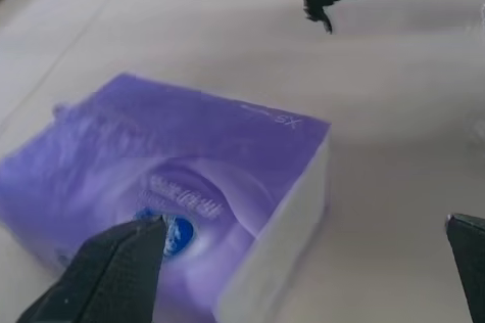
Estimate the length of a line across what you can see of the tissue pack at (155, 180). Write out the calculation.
Physical span: about 13.2 cm
Opposite edges: (50, 125), (298, 256)
Apparent span = sqrt((298 - 50)^2 + (256 - 125)^2) = 280 px
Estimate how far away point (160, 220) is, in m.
0.101
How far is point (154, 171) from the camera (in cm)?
16.2
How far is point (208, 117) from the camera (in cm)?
17.8
